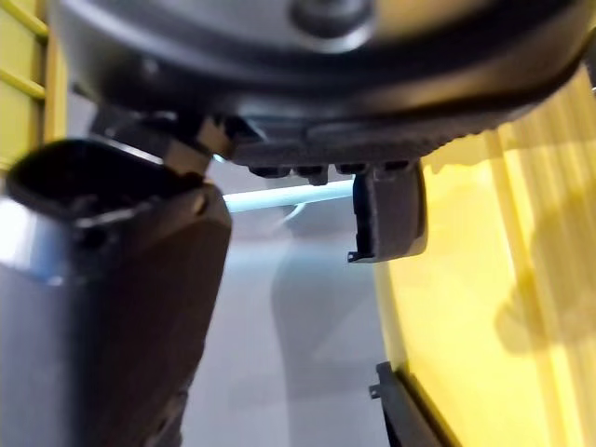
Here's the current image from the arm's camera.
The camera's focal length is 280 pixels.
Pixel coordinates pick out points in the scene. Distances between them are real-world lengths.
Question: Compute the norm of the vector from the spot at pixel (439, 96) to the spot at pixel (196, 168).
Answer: 4.9 centimeters

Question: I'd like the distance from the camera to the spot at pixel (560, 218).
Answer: 12.2 centimeters

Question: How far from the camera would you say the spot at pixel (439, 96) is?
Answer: 4.9 centimeters

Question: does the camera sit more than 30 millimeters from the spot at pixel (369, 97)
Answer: Yes

